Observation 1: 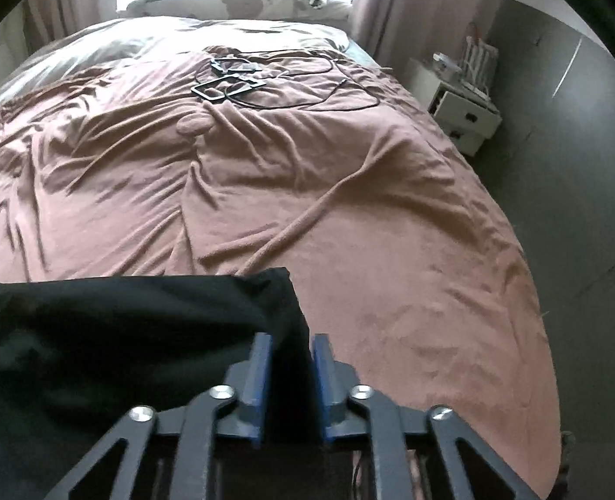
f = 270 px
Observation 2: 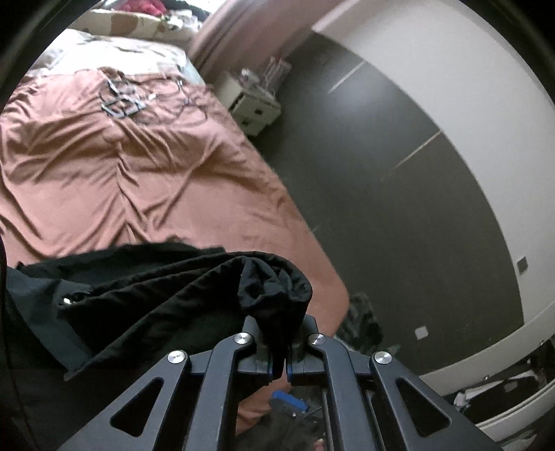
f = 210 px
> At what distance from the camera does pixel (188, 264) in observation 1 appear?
20 centimeters, roughly.
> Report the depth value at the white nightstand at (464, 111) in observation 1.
103 centimeters or so.
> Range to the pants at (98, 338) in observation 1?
12 centimeters or so.
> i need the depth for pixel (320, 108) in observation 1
I'd say 34 centimeters.
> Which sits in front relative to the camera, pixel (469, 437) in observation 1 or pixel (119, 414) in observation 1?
Pixel (469, 437) in observation 1 is nearer.
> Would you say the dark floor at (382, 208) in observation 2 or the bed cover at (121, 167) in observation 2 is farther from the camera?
The farther one is the dark floor.
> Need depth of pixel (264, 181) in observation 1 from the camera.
I'd estimate 26 centimeters.
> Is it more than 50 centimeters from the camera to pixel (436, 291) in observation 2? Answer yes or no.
yes
